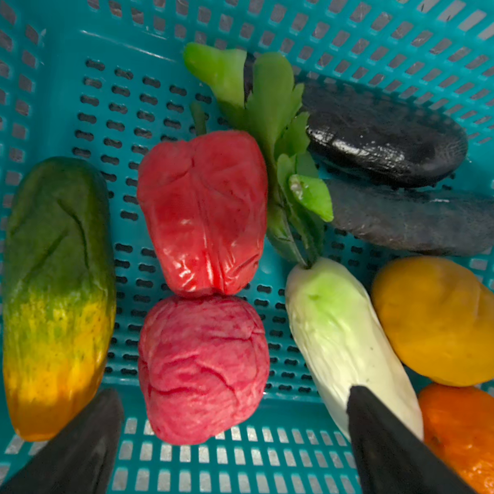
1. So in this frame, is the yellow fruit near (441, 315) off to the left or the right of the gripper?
right
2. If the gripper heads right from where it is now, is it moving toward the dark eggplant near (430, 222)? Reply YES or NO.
YES
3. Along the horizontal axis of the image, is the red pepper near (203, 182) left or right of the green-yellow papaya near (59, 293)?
right
